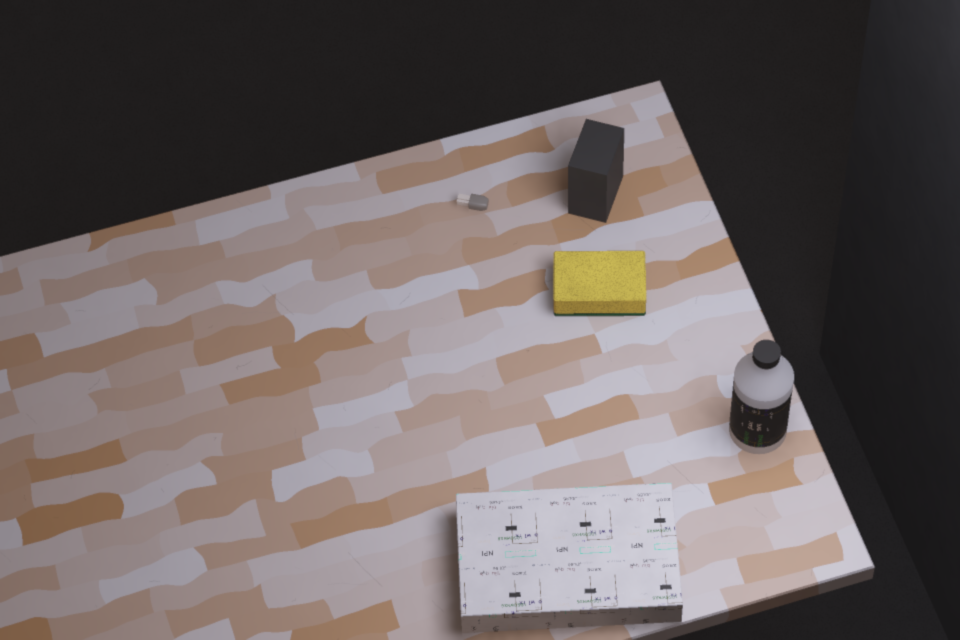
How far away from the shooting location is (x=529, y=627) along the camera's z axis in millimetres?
2900

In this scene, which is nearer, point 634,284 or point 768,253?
point 634,284

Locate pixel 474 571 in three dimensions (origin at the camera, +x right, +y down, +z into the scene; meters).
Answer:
(-0.006, 0.271, 2.898)

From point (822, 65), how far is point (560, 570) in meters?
1.631

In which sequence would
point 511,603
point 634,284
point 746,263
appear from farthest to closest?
point 746,263 → point 634,284 → point 511,603

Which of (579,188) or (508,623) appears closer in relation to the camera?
(508,623)

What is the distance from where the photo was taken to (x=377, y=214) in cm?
320.7

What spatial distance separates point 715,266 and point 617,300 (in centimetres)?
14.0

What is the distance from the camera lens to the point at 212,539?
297.6 cm

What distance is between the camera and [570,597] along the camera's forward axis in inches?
113.31

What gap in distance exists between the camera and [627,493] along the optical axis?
9.661 ft

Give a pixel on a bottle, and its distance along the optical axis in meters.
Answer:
(761, 399), 2.917 meters

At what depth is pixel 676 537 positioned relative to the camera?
2.914 m

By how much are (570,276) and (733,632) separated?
860mm

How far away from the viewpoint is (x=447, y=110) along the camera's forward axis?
427.9 centimetres

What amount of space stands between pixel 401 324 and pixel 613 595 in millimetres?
445

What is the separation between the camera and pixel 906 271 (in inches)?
137.01

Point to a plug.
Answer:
(473, 201)

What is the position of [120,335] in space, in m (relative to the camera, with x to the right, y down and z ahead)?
(-0.418, 0.018, 3.125)
